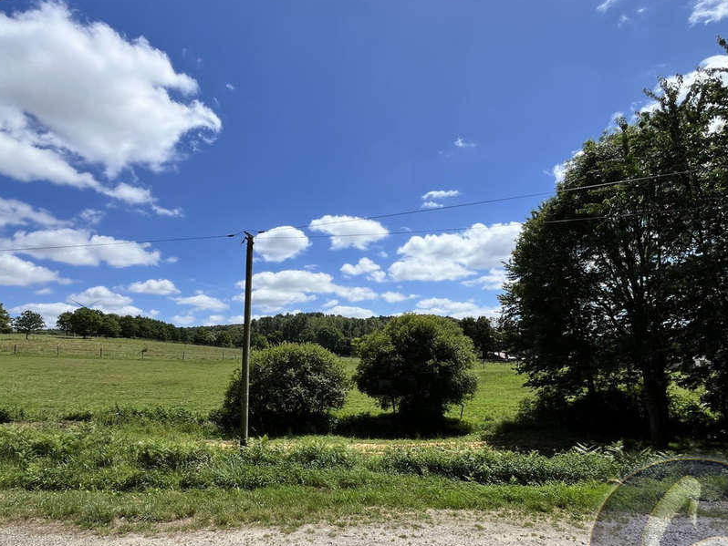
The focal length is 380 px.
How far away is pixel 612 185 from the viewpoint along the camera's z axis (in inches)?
567

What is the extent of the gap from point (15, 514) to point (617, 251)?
19970 millimetres

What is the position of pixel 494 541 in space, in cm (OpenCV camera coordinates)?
(178, 374, 505)

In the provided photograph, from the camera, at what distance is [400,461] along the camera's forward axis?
8.68 m

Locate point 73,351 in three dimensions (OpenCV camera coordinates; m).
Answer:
(-45.10, 12.36, 53.66)

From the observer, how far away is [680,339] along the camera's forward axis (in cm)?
1380

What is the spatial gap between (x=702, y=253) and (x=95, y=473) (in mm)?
18603

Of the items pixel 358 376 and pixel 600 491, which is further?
pixel 358 376

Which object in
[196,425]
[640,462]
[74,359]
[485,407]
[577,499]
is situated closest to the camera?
[577,499]

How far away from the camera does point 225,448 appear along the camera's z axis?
34.0 ft

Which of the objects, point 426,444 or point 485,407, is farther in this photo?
point 485,407

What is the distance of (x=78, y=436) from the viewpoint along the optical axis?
33.2ft

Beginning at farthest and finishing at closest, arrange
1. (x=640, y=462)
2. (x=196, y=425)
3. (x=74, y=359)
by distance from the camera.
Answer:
(x=74, y=359) → (x=196, y=425) → (x=640, y=462)

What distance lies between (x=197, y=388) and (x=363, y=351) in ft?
58.5

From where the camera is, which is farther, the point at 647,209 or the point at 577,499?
the point at 647,209

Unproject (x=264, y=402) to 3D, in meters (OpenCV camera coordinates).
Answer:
(-4.74, 6.15, 16.78)

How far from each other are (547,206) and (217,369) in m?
40.9

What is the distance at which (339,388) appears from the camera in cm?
1809

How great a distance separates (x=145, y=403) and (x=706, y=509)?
952 inches

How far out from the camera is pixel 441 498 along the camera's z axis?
21.8 feet

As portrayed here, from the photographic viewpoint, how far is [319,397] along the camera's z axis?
57.3 feet

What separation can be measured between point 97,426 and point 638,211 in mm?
22702

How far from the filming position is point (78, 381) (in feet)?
98.1
